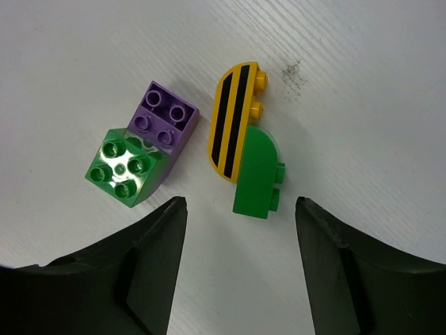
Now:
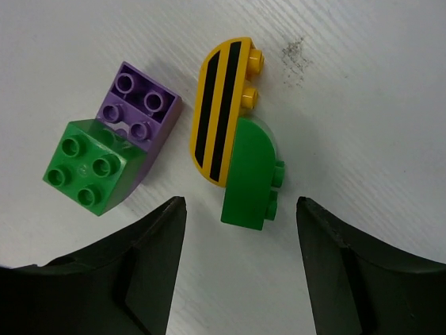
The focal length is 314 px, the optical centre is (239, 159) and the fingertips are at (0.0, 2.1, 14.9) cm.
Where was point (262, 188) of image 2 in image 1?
[267, 184]
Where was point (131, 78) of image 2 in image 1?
[159, 94]
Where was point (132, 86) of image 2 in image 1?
[160, 101]
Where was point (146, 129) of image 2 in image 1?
[170, 136]
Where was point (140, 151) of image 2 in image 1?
[165, 154]
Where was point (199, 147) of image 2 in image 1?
[215, 150]
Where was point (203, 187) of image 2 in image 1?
[217, 184]
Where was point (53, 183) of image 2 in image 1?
[94, 180]
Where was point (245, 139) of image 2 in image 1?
[252, 143]
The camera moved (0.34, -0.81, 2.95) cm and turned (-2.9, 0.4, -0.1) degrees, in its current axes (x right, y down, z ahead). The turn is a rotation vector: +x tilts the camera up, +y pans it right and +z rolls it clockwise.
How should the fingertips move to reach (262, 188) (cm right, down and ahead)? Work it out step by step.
In image 1: (267, 184)
Lens distortion: small
Corrected for the turn = (267, 184) rotated by (2.9, -0.4, 0.1) degrees = (265, 168)
Shift in y = 168 - 188 = -20 px
Pixels from centre = 168 - 159 = 9 px
Depth = (focal length × move down - pixels from centre × move ahead) / shift = (314 × (-0.81) - 9 × 2.95) / (-20) = (-254.34 - 26.55) / (-20) = -280.89 / (-20) = 14.0 cm
Right of the camera = (x - centre x) × depth / focal length = (262 - 239) × 14.0 / 314 = 1.0 cm
Down from the camera = (y - centre y) × depth / focal length = (188 - 159) × 14.0 / 314 = 1.3 cm
From the fingertips = (right, down, depth) - fingertips = (1.0, 1.3, 14.0) - (0.0, 2.1, 14.9) = (1.0, -0.8, -0.9) cm
Between the fingers? maybe
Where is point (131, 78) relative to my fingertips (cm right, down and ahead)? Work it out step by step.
In image 1: (159, 94)
Lens distortion: small
Corrected for the turn = (159, 94) rotated by (2.9, -0.4, 0.1) degrees = (156, 77)
Shift in x = 156 - 131 = 25 px
Pixels from centre = 156 - 239 = -83 px
Depth = (focal length × move right - pixels from centre × move ahead) / shift = (314 × 0.34 - (-83) × 2.95) / 25 = (106.76 - (-244.85)) / 25 = 351.61 / 25 = 14.1 cm
Right of the camera = (x - centre x) × depth / focal length = (131 - 239) × 14.1 / 314 = -4.8 cm
Down from the camera = (y - centre y) × depth / focal length = (78 - 159) × 14.1 / 314 = -3.6 cm
From the fingertips = (right, down, depth) - fingertips = (-4.8, -3.6, 14.1) - (0.0, 2.1, 14.9) = (-4.8, -5.7, -0.8) cm
Between the fingers? no
